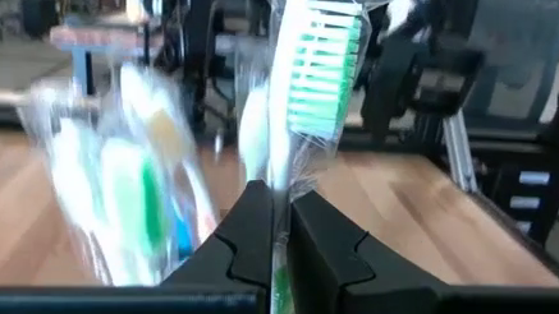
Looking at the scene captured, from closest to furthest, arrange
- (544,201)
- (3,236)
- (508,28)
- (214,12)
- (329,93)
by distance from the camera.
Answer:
(329,93), (3,236), (214,12), (544,201), (508,28)

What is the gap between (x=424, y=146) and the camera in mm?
653

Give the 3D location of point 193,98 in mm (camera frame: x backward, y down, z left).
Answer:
(-576, -83, 122)

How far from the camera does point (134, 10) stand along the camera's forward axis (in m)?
1.869

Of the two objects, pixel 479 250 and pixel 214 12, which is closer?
pixel 479 250

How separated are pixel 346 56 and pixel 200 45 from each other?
1.522 ft

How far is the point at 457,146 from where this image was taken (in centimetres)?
58.8

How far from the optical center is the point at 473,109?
2.242 metres

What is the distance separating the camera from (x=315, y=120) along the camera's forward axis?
0.340 feet

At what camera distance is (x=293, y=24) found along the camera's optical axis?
0.102 metres

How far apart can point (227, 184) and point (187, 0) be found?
24.2cm

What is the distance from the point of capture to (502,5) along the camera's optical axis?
2.021 metres

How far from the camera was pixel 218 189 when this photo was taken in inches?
19.36

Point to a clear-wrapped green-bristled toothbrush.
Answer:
(312, 83)

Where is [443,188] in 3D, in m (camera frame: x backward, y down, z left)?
(-0.562, 0.040, -0.210)

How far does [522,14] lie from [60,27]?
2.063 metres

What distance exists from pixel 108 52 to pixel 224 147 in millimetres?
1178

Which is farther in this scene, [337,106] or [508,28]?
[508,28]
